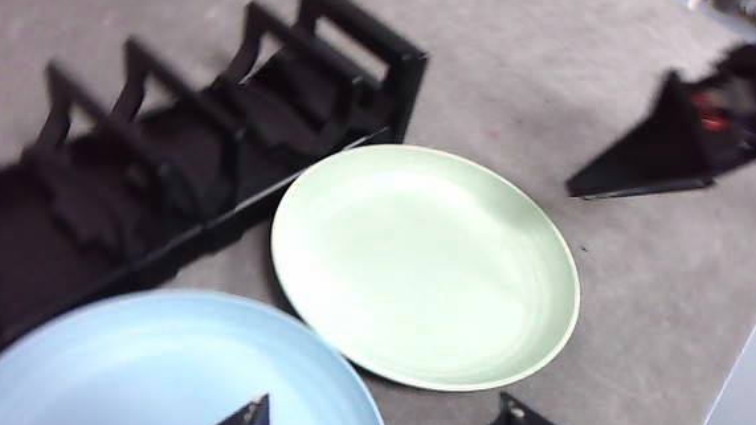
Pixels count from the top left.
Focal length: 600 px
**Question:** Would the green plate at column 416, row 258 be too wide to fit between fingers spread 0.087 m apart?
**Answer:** Yes.

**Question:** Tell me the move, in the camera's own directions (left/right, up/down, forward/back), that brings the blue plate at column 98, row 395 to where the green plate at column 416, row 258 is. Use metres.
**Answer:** Right 0.168 m, then up 0.075 m, then forward 0.097 m.

